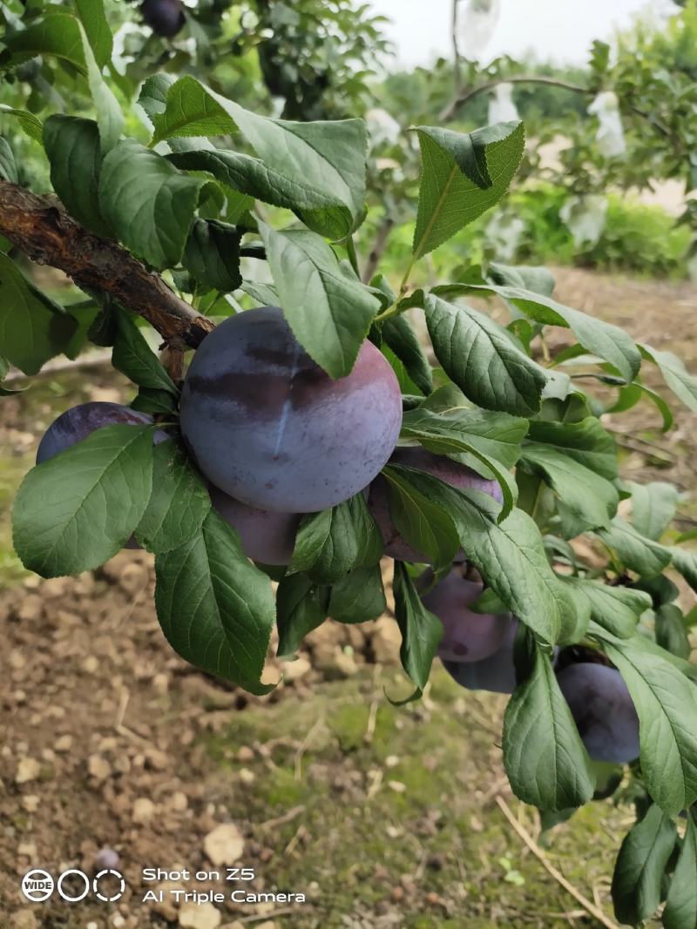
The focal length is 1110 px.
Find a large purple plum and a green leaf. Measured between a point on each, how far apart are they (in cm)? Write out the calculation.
Large purple plum: at (287, 416), depth ~ 35.2 cm
Green leaf: at (280, 161), depth ~ 30.5 cm
Offset across the image ~ 6.8 cm
Depth offset = 35.2 - 30.5 = 4.7 cm
Straight-line distance = sqrt(offset across the image**2 + depth offset**2) = sqrt(6.8**2 + 4.7**2) = 8.3 cm
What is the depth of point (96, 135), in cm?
33.0
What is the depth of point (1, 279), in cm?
41.7
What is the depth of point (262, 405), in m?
0.351
